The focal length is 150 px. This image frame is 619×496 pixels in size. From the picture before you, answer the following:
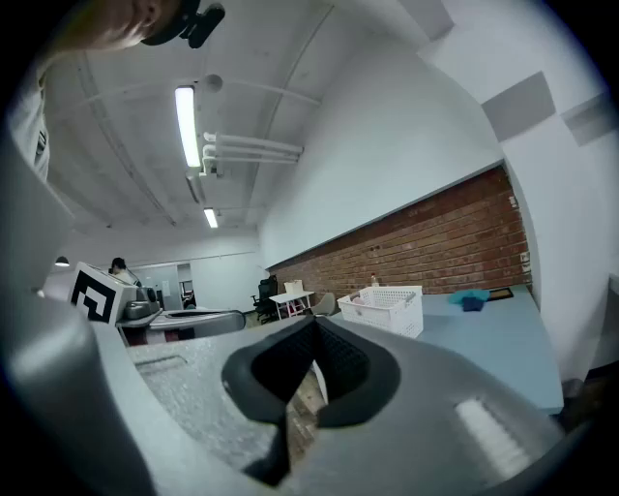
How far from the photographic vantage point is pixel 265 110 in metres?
1.567

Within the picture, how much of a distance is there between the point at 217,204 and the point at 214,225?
845 millimetres

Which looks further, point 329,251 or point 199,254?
point 199,254

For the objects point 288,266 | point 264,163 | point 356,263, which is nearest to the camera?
point 356,263

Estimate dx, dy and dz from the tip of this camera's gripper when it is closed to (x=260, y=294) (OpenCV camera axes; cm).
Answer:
(-156.8, 150.5, 411.7)

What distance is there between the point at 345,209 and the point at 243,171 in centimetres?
238.9

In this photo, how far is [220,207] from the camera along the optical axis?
3458 mm

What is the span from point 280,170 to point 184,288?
15.920 ft

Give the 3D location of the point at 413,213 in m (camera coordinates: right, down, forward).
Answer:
(0.749, -0.226, 0.942)

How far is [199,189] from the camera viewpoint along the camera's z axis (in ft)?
6.998

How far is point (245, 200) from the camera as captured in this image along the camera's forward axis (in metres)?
3.613

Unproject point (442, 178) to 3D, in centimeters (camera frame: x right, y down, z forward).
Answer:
(75.2, -37.7, 63.4)

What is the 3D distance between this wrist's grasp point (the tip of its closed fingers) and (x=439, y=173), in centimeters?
103.0

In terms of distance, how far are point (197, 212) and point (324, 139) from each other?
13.619 feet

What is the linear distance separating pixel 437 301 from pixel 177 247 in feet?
19.935

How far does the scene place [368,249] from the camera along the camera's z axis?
134.4cm

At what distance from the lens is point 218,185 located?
2.645 m

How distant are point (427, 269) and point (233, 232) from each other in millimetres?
5400

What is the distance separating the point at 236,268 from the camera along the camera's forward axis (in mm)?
4585

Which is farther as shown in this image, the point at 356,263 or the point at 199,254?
the point at 199,254

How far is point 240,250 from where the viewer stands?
4.791 m

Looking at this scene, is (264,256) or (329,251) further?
(264,256)

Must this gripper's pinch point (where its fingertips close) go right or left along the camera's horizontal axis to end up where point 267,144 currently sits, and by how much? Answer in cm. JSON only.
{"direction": "left", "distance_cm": 57.7}

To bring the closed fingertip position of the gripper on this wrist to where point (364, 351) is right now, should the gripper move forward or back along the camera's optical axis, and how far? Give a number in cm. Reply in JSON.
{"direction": "back", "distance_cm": 4.5}

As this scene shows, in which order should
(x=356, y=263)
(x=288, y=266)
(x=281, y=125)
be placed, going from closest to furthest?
(x=356, y=263), (x=281, y=125), (x=288, y=266)

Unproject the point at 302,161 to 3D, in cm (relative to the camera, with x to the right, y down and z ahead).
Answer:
(-14.2, -121.8, 197.8)

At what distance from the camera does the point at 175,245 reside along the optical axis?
12.465 ft
